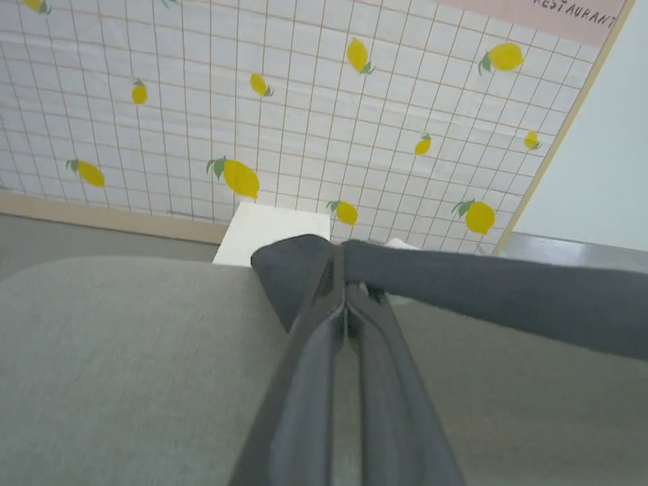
- At which pixel can you see a lemon-print grid panel, and how far away, in inches?
= (x=239, y=101), 26.4 inches
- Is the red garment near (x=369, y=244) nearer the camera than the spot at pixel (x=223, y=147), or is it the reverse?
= not in frame
- At which pixel can you see the grey table, and how far away, in inches?
= (x=71, y=352), 8.8 inches
